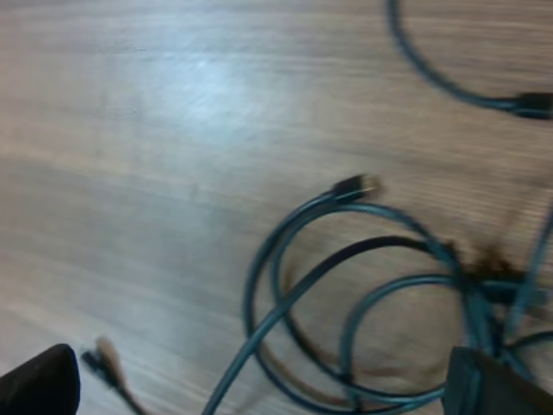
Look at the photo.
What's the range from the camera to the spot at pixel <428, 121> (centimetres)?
Roughly 28.6 cm.

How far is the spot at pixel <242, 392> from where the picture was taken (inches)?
Roughly 13.8 in.

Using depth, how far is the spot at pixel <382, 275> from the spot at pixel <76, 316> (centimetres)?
Roughly 27.6 cm.

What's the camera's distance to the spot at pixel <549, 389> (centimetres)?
Roughly 26.8 cm.

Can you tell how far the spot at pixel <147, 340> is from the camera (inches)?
Roughly 15.2 in.

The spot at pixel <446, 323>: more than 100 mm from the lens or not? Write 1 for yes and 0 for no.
1

